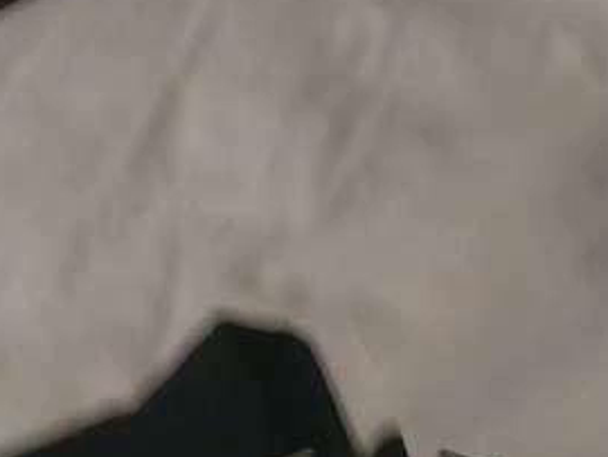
In the comparison between the point at (77, 48) and the point at (242, 307), the closer to the camera is the point at (242, 307).
From the point at (456, 329) to the point at (242, 307) it is 12.6 centimetres.
Along the camera's viewing axis, the point at (519, 217) is 35.5 centimetres out.
